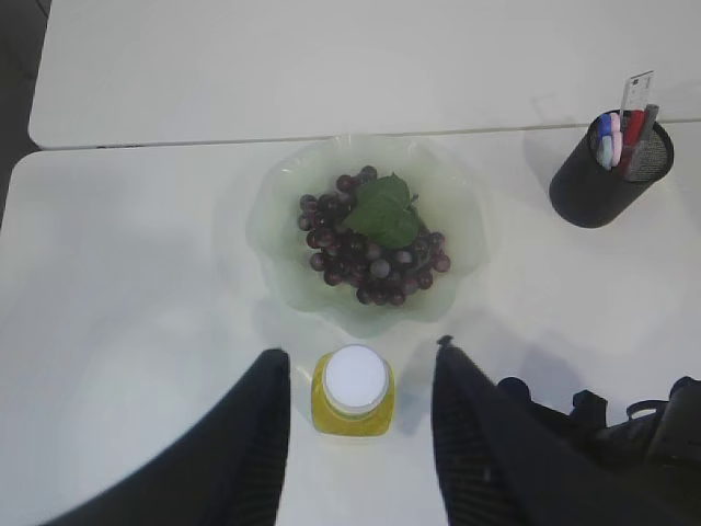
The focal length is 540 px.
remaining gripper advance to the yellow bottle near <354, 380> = 6.8 inches
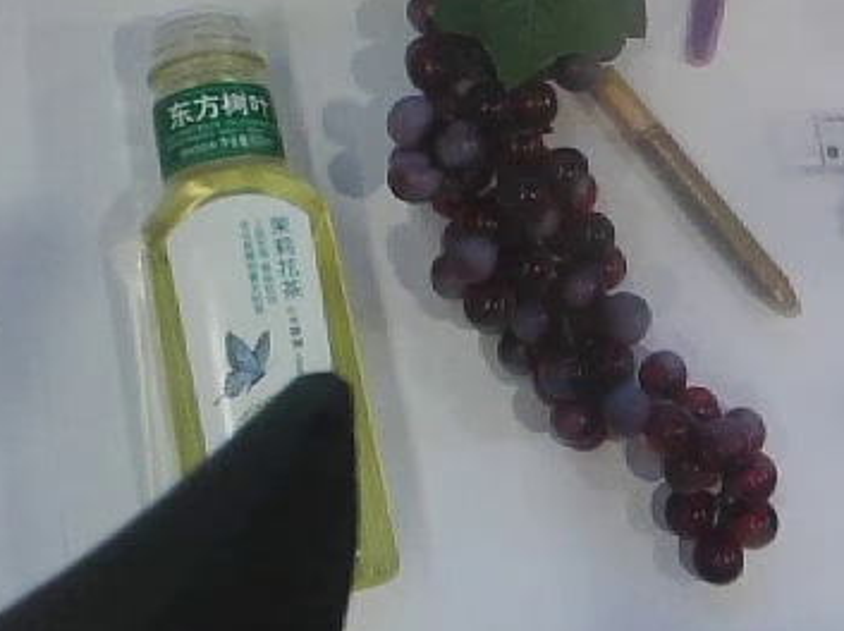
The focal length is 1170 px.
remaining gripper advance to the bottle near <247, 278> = 9.0 inches
